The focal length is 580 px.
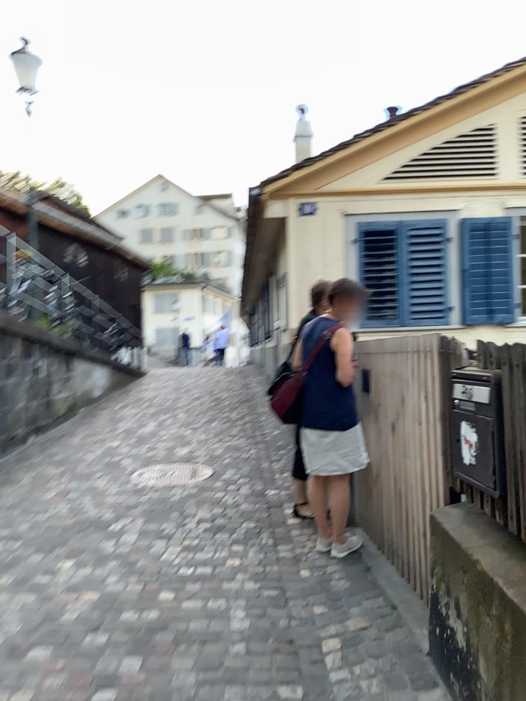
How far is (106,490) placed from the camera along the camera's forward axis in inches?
179

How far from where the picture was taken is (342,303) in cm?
341

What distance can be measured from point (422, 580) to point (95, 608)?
1502 millimetres

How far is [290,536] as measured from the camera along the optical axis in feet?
11.9

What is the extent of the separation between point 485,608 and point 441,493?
0.60 meters

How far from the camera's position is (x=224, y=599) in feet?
9.31

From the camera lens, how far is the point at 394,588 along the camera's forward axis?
9.14 feet

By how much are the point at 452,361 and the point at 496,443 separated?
0.36 meters

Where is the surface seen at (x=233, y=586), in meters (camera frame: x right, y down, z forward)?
(-0.15, 1.24, 2.98)

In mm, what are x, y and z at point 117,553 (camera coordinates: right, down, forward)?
(-833, 1217, 3381)

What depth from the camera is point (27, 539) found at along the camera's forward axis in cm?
357

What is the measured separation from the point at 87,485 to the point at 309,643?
2.72 meters

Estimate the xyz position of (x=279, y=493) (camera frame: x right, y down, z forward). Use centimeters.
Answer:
(14, 116, 450)

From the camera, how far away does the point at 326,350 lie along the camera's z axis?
3373 millimetres

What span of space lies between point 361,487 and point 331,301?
1.19 m

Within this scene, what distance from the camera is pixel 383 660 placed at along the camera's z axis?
2.27 metres

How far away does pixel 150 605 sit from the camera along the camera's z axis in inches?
109

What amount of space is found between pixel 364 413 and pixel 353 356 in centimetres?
35
